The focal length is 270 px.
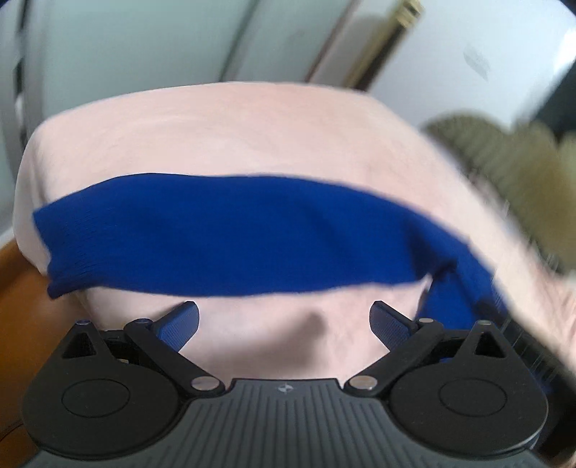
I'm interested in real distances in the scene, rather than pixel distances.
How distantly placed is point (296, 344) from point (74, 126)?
252 millimetres

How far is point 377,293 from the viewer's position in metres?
0.210

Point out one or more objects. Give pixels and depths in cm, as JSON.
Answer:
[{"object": "pale pink bedspread", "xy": [230, 136], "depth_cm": 24.4}]

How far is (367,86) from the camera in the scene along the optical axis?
1.167 metres

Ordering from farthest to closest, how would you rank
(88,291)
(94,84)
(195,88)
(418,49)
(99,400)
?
(418,49) → (94,84) → (195,88) → (88,291) → (99,400)

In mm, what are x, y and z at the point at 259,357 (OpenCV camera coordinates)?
(-17, 66, 143)

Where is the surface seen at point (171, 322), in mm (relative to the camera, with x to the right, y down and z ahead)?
(-50, 35, 102)

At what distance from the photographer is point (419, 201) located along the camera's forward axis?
0.375 m

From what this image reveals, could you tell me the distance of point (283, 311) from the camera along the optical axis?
16.5 cm

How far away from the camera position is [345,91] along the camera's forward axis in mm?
594

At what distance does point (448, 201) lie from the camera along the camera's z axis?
462mm

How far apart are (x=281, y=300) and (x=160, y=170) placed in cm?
12.9

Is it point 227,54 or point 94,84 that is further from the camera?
point 227,54

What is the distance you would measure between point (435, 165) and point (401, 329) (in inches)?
24.26

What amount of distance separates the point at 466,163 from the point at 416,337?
5.468 ft

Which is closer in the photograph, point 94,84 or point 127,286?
point 127,286

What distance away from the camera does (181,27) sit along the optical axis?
52.1 cm

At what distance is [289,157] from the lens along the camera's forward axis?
26.8cm
